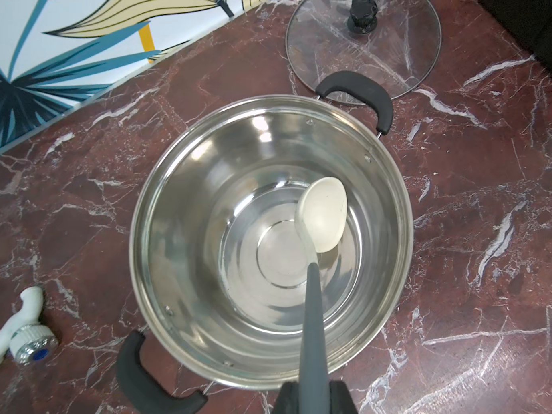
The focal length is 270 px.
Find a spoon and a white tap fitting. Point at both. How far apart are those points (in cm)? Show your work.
Spoon: pixel (322, 205), depth ≈ 29.5 cm
White tap fitting: pixel (25, 337), depth ≈ 32.2 cm
Difference across the image ≈ 38.3 cm
Depth difference = 32.2 − 29.5 = 2.7 cm
Distance = √(difference across the image² + depth difference²) = √(38.3² + 2.7²) = 38.4 cm
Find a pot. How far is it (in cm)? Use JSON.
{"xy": [215, 251], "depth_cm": 33.5}
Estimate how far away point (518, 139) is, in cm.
37.7
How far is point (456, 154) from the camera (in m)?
0.378
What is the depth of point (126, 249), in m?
0.377
